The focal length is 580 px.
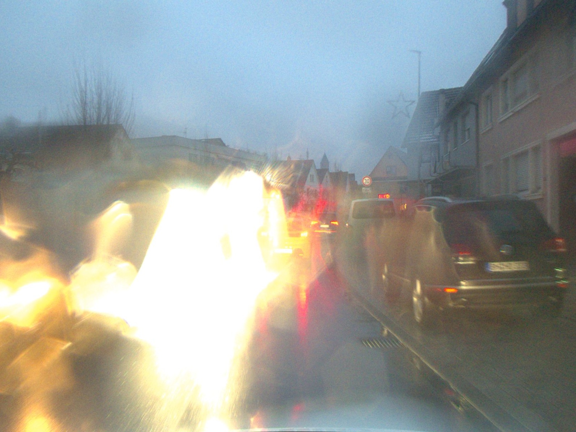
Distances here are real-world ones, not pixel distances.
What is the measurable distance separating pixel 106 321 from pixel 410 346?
13.7 ft

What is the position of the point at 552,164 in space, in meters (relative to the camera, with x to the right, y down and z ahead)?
(7.82, -1.44, 17.05)

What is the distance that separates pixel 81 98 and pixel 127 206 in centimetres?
3807

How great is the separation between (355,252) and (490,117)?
1008 cm

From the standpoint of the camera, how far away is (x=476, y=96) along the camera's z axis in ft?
85.5

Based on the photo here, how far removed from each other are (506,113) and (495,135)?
1.84 m

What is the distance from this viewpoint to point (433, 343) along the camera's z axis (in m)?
7.14

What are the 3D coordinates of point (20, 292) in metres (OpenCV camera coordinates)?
(-2.91, 0.79, 6.37)

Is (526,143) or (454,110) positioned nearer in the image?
(526,143)

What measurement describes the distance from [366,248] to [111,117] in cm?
1017

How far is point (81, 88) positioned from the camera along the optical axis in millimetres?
20870

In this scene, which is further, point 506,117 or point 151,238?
point 151,238

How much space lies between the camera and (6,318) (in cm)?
617

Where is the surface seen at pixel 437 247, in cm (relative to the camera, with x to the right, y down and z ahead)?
(193, 38, 746)

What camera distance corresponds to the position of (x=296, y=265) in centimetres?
1751

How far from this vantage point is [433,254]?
745 centimetres

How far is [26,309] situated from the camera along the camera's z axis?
6.30 metres

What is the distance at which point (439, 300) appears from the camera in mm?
7358

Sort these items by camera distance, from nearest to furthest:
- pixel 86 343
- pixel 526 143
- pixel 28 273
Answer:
pixel 28 273 < pixel 86 343 < pixel 526 143

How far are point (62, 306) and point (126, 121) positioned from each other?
1592 cm

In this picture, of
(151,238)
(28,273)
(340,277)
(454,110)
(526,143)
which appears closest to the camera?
(28,273)

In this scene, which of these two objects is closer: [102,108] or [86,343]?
[86,343]

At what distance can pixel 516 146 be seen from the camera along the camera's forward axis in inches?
813
